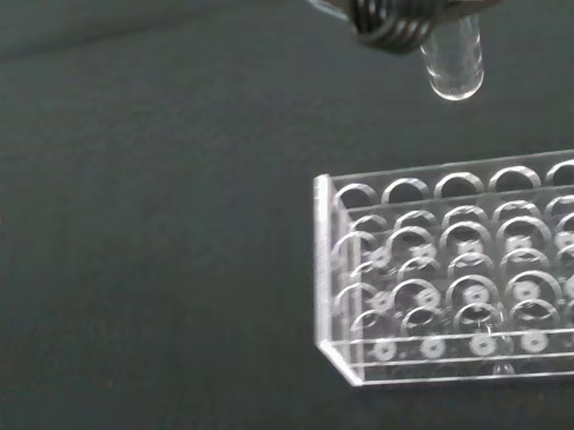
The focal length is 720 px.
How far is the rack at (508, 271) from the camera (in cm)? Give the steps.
Actual size ≈ 11.8 cm
Opposite edges: (494, 159), (506, 377)
Apparent size = √((506 - 494)² + (377 - 159)²) = 218 px
Depth = focal length × actual size / apparent size = 720 × 11.8 / 218 = 39.0 cm
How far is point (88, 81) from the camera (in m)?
0.51
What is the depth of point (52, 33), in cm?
54.7
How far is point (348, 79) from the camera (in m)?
0.46
